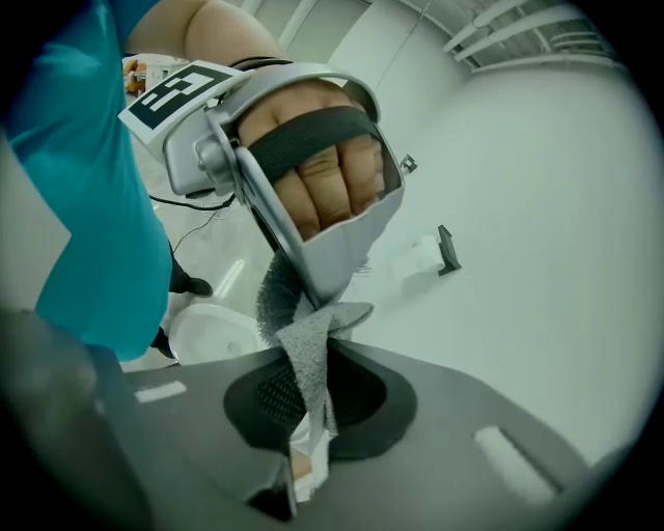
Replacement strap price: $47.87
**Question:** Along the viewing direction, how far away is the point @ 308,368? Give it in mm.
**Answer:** 61 millimetres

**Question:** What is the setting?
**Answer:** It is an indoor room with plain white walls and pipes overhead.

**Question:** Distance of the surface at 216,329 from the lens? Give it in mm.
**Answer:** 679 millimetres

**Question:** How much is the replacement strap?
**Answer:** $47.87

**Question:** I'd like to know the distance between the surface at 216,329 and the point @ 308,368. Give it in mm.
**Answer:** 907 millimetres

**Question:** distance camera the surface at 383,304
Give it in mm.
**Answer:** 769 millimetres

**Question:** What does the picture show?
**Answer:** A fisheye view of a person in a teal shirt with a hand strapped into a grey device bearing a black-and-white marker, with a piece of grey fabric below it, in a white-walled room.

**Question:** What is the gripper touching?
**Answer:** A piece of grey fabric

